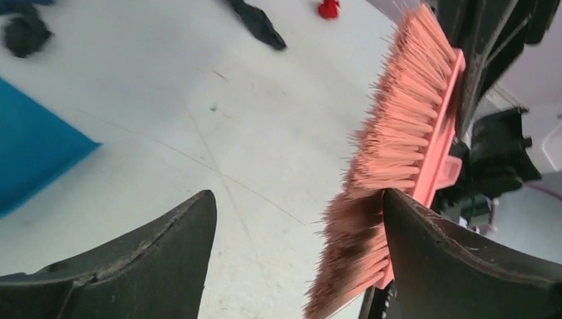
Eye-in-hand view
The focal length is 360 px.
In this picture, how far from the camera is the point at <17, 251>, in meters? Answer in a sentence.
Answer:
The estimated depth of the point at <17, 251> from the camera is 0.291 m.
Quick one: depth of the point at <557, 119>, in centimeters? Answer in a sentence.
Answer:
The estimated depth of the point at <557, 119> from the camera is 35.7 cm.
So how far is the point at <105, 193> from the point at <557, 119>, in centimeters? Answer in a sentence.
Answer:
The real-world distance between the point at <105, 193> and the point at <557, 119> is approximately 45.7 cm.
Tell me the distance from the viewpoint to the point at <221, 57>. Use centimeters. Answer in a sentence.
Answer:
From the viewpoint of this photo, the point at <221, 57> is 44.3 cm away.
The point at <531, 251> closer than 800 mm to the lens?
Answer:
Yes.
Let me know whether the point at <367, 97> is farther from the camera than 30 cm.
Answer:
Yes.
